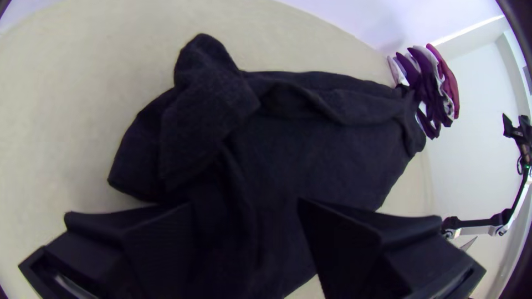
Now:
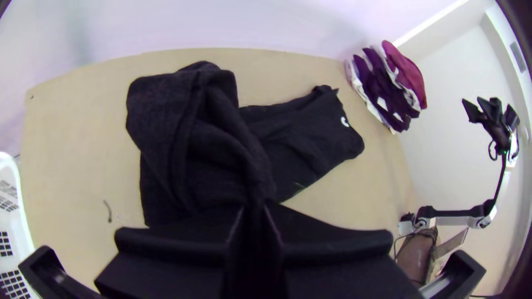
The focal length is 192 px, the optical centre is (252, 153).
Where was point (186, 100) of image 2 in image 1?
moved
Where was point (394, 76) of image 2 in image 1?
[440, 83]
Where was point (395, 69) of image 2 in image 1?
[443, 76]
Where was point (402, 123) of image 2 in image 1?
[435, 130]
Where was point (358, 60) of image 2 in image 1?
[402, 59]
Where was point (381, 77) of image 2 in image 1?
[429, 82]
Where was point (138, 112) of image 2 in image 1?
moved
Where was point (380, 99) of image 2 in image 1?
[422, 103]
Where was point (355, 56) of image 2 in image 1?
[398, 54]
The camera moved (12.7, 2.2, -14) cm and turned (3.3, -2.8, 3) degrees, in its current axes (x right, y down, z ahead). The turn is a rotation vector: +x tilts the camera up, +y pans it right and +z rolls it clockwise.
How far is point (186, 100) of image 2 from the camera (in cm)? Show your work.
In image 1: it moved, so can't triangulate
Estimated depth ≈ 11.3 cm
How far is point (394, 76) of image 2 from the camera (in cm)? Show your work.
In image 1: (440, 83)
Lens distortion: too large to triangulate
Estimated depth ≈ 46.7 cm
